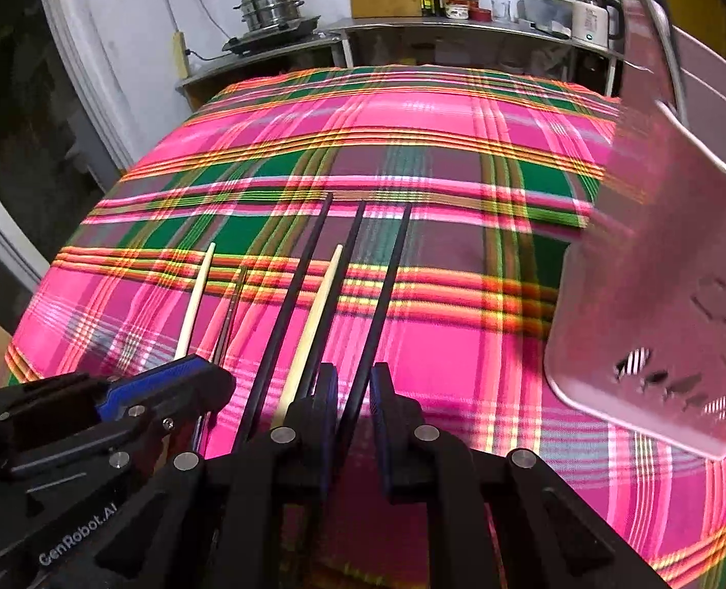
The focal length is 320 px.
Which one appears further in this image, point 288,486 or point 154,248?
point 154,248

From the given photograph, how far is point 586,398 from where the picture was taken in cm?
9.9

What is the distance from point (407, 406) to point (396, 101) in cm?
29.9

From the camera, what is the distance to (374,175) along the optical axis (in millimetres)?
203

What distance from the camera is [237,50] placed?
88.9cm

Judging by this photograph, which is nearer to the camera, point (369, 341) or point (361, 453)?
point (361, 453)

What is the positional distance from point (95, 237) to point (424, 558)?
37.5cm

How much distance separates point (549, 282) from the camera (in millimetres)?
140

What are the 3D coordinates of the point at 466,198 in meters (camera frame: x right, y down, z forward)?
(0.063, -0.058, 0.180)

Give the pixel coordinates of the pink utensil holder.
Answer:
(661, 309)

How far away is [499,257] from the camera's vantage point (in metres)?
0.15

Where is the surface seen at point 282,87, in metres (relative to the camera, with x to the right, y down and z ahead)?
(-0.120, -0.320, 0.401)

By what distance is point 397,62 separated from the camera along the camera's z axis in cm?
110.2

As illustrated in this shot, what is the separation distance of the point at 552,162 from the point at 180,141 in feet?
1.40

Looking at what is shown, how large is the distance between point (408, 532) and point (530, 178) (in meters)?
0.21

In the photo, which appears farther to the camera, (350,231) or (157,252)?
(157,252)

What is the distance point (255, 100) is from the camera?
1.243 feet

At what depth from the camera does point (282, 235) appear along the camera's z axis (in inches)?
7.22
